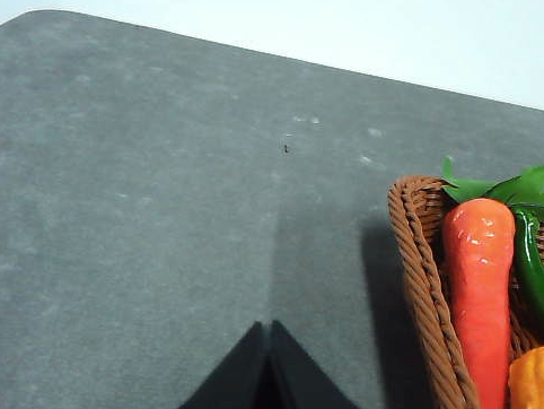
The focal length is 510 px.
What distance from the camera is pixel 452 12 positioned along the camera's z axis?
699mm

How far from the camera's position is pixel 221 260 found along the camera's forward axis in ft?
1.095

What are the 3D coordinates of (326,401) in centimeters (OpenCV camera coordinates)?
(0.9, 3.4, 8.7)

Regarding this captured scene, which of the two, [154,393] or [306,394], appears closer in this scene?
[306,394]

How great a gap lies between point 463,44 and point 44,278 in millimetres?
643

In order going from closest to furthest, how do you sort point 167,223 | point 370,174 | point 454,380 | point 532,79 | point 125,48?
1. point 454,380
2. point 167,223
3. point 370,174
4. point 125,48
5. point 532,79

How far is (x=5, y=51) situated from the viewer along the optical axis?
1.822 ft

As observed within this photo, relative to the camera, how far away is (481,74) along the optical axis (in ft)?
2.443

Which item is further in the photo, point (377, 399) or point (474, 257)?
point (474, 257)

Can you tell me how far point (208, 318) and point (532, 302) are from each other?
0.632ft

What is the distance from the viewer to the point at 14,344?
25.1 centimetres

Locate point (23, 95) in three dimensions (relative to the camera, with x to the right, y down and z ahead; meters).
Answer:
(-0.228, -0.100, 0.475)

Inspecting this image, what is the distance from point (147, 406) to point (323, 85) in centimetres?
51.4

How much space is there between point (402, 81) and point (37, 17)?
0.507 m

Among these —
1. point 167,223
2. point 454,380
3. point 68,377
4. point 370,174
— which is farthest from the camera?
point 370,174

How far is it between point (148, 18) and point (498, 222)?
58.7cm

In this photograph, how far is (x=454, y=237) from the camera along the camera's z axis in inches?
11.83

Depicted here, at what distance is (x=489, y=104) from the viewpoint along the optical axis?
2.420 ft

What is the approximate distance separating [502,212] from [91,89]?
1.313 feet

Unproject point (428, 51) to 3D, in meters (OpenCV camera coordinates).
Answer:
(0.221, -0.217, 0.730)

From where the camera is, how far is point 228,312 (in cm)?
29.6

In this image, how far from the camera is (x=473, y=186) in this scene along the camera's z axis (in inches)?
13.10
